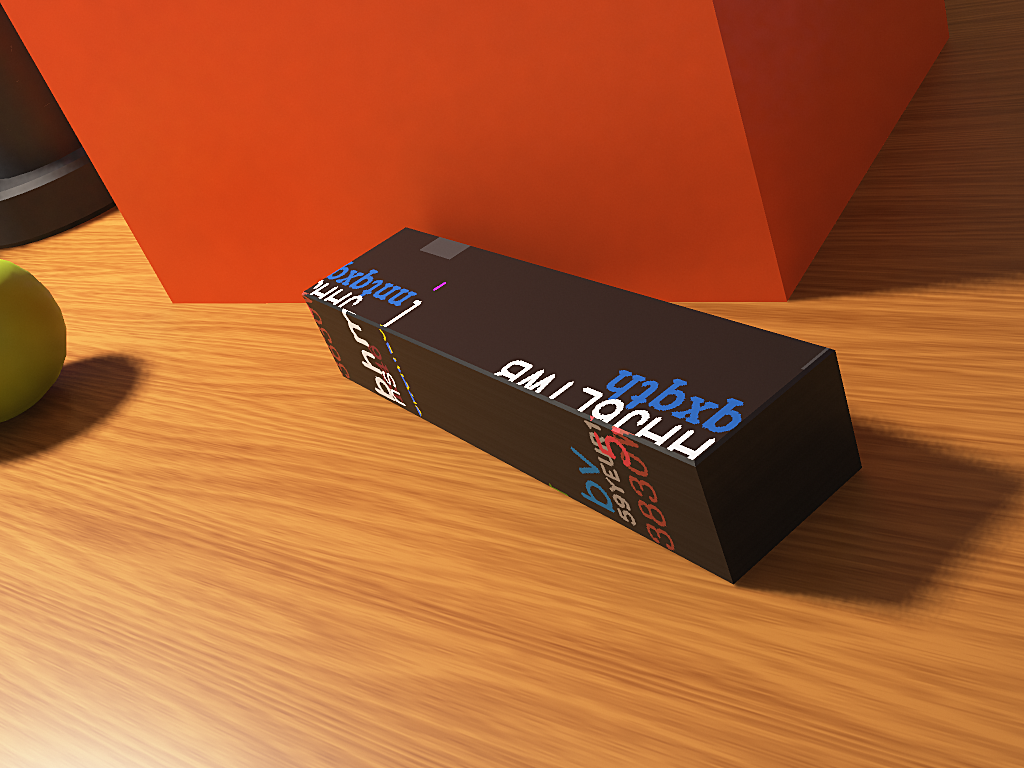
Give me the depth of the box seen at 600,392. Reply in plain English. Somewhere near 275 mm.
What's the straight distance from the spot at pixel 534,254 over to the box seen at 600,392? Reply in plain English. Just about 126 mm.
Tell me by how much the spot at pixel 430,194 is farther from the camera than the spot at pixel 531,419. Reply in plain English. Around 104 mm, I think.
distance from the spot at pixel 722,51 to the spot at pixel 386,246? Reply in plain English. I get 140 mm.
Calculate the distance from the spot at pixel 430,194 to the spot at pixel 512,323. Reply in plain English. That's roughly 98 mm.
